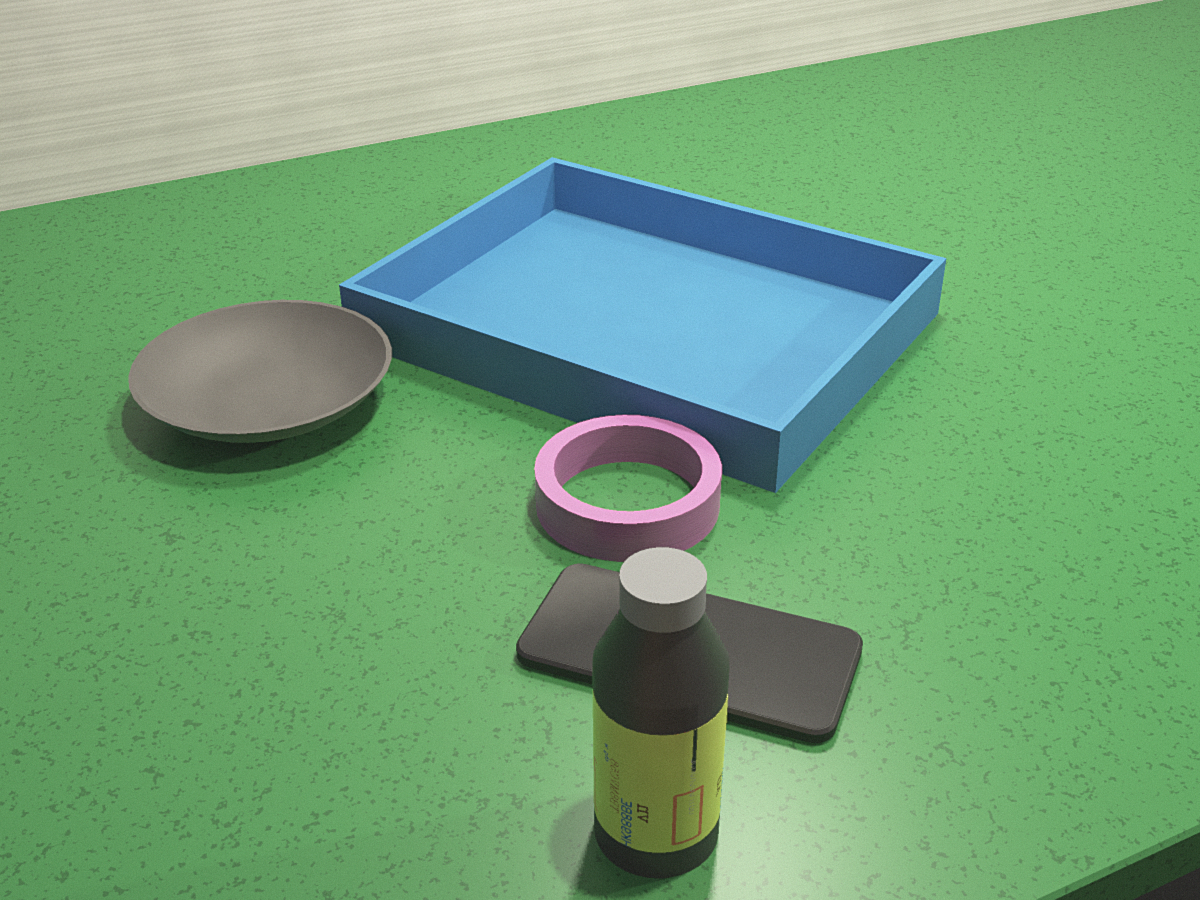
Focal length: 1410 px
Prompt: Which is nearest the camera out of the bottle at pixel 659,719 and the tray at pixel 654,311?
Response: The bottle

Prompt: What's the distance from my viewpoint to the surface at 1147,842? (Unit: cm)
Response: 54.9 centimetres

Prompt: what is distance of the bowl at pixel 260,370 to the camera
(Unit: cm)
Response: 83.5 centimetres

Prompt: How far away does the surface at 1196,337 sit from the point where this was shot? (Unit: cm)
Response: 87.0 centimetres

